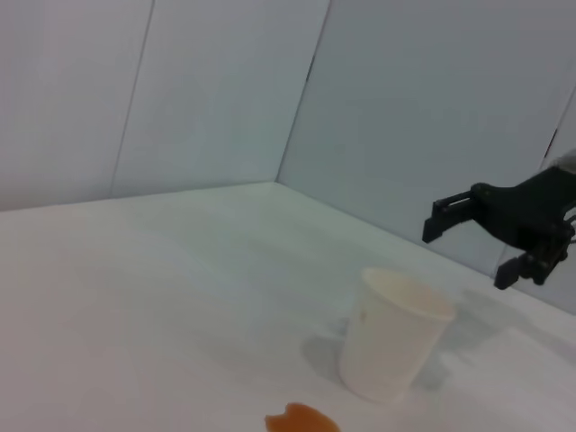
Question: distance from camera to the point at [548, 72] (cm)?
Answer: 77.7 centimetres.

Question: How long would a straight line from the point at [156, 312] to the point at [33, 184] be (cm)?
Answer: 22.3 centimetres.

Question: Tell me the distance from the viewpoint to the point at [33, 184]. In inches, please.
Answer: 21.4 inches.

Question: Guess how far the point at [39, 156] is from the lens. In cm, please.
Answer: 53.8 centimetres.

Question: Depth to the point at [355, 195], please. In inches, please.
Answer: 36.3 inches.

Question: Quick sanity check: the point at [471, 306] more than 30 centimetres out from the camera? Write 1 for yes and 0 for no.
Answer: 1

